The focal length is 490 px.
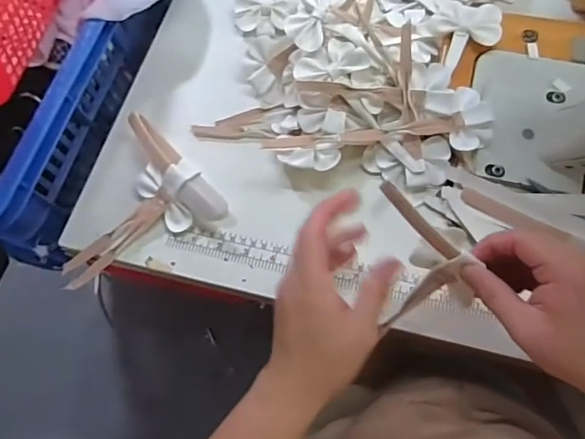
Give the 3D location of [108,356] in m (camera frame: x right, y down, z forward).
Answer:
(-0.420, 0.312, 1.154)

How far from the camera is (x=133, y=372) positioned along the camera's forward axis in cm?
114.1

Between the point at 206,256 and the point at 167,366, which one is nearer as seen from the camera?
the point at 206,256

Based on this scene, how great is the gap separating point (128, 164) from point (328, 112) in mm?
205

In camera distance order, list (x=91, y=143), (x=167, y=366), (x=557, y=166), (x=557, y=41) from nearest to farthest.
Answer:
(x=557, y=166), (x=557, y=41), (x=91, y=143), (x=167, y=366)

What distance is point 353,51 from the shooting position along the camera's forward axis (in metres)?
0.436

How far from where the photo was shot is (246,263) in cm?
44.7

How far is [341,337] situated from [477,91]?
28.8 centimetres

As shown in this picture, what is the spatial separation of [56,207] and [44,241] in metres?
0.036

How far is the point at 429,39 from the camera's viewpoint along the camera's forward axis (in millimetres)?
512

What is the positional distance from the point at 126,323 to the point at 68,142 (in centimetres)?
75.2

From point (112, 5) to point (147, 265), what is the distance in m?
0.259

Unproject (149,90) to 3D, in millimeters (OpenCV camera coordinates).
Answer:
(-152, -139, 521)

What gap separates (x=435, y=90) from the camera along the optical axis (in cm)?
44.4

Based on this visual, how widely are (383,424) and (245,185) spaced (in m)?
0.244

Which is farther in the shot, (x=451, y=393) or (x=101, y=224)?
(x=101, y=224)

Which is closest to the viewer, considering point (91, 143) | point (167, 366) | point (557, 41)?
point (557, 41)

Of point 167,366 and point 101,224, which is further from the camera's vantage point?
point 167,366

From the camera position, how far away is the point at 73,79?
47.1cm

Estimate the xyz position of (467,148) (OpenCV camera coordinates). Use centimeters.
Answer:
(16.3, -6.7, 44.1)

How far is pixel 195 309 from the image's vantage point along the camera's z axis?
1173mm

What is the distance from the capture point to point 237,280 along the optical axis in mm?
443

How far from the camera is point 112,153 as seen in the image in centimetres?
48.6
